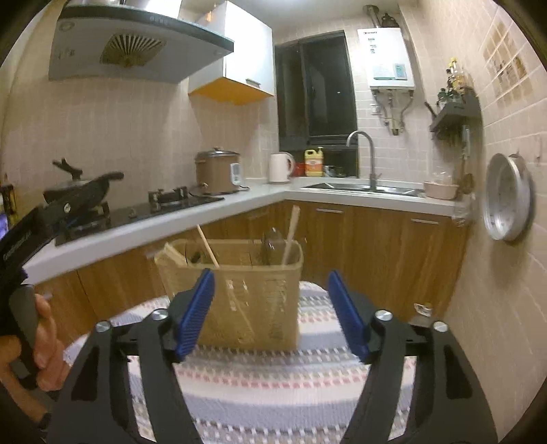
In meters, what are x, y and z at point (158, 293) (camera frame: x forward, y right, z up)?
(0.593, -0.376, -0.231)

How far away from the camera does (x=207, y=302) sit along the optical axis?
10.2 cm

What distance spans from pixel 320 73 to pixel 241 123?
0.807 metres

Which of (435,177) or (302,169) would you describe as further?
(302,169)

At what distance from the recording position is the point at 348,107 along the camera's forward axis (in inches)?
53.97

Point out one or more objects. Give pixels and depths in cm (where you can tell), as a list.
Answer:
- rice cooker (219,171): 108.3 cm
- yellow bottle (314,163): 162.6 cm
- round metal tray (508,198)
- white kettle (281,167): 151.9 cm
- kitchen worktop (144,232): 52.5 cm
- striped cloth (274,383): 20.9 cm

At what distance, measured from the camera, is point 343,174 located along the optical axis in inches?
60.79

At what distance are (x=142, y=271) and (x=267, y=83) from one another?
1.405 metres

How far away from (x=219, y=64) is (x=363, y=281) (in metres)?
1.473

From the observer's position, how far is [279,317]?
24.3 cm

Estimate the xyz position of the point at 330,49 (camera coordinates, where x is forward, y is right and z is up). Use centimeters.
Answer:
(127.2, 48.0, 146.0)

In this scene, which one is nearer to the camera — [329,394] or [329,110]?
[329,394]

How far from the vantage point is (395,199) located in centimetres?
84.7

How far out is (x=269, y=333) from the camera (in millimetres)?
254

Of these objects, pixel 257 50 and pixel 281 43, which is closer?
pixel 257 50

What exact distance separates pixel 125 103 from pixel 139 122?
0.506ft

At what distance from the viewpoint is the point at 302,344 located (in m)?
0.272

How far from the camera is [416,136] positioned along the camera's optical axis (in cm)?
111.3
